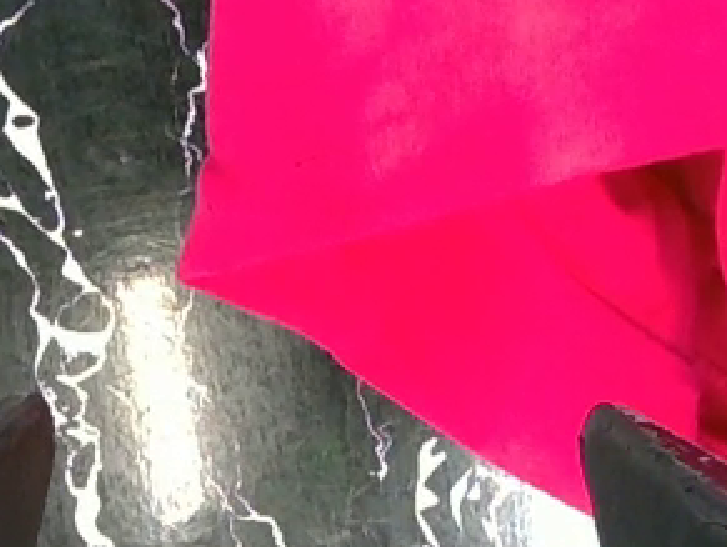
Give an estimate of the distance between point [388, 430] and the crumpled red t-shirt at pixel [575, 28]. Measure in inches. Straight line: 5.5 inches.
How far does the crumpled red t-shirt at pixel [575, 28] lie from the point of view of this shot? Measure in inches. The camera is 8.1 inches from the crumpled red t-shirt at pixel [575, 28].
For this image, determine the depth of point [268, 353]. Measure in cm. Somewhere near 29.6 centimeters.
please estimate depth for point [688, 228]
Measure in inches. Maybe 9.8 inches.
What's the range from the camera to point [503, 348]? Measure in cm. Maybe 26.5 centimeters.
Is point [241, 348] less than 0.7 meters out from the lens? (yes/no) yes
